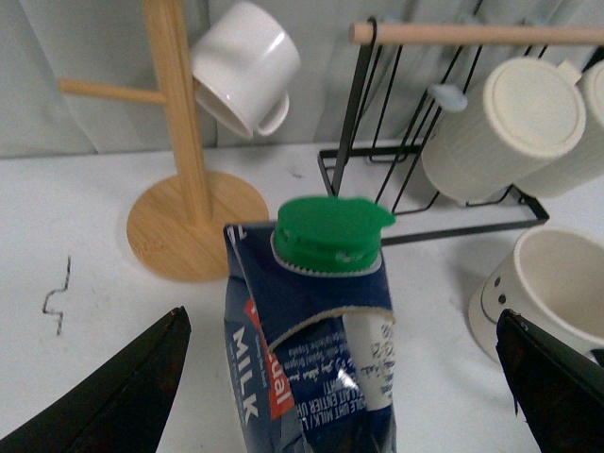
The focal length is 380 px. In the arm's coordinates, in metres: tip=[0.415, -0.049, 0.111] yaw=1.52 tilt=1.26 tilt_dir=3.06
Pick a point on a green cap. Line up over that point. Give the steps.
Green cap: at (324, 233)
Spot straight below the gripper: (335, 311)
Error right in the image: about -0.005 m
Error up in the image: about 0.014 m
Image right, in the arm's axes = (cos(yaw), sin(yaw)) = (cos(1.52), sin(1.52)) = (0.051, 0.999)
Image up, in the arm's axes = (-sin(yaw), cos(yaw)) = (-0.999, 0.051)
Move = error right * image right + error up * image up = -0.005 * (0.051, 0.999) + 0.014 * (-0.999, 0.051) = (-0.014, -0.004) m
New position = tip + move = (0.415, -0.049) + (-0.014, -0.004) = (0.401, -0.053) m
Distance to move = sqrt((-0.014)^2 + (-0.004)^2) = 0.015 m
Lined up before the move (within 0.02 m)? 0.015 < 0.02, so yes
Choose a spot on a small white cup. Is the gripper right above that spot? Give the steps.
Small white cup: at (523, 118)
Spot straight below the gripper: (335, 311)
Error right in the image: about 0.139 m
Error up in the image: about 0.167 m
Image right, in the arm's axes = (cos(yaw), sin(yaw)) = (cos(1.52), sin(1.52)) = (0.051, 0.999)
Image up, in the arm's axes = (-sin(yaw), cos(yaw)) = (-0.999, 0.051)
Move = error right * image right + error up * image up = 0.139 * (0.051, 0.999) + 0.167 * (-0.999, 0.051) = (-0.160, 0.147) m
New position = tip + move = (0.415, -0.049) + (-0.160, 0.147) = (0.255, 0.098) m
Distance to move = sqrt((-0.160)^2 + 0.147^2) = 0.217 m
Lined up (within 0.02 m)? 0.217 >= 0.02, so no
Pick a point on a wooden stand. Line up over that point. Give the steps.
Wooden stand: at (176, 221)
Spot straight below the gripper: (335, 311)
Error right in the image: about -0.102 m
Error up in the image: about 0.180 m
Image right, in the arm's axes = (cos(yaw), sin(yaw)) = (cos(1.52), sin(1.52)) = (0.051, 0.999)
Image up, in the arm's axes = (-sin(yaw), cos(yaw)) = (-0.999, 0.051)
Move = error right * image right + error up * image up = -0.102 * (0.051, 0.999) + 0.180 * (-0.999, 0.051) = (-0.185, -0.093) m
New position = tip + move = (0.415, -0.049) + (-0.185, -0.093) = (0.230, -0.142) m
Distance to move = sqrt((-0.185)^2 + (-0.093)^2) = 0.207 m
Lined up before the move (within 0.02 m)? 0.207 >= 0.02, so no
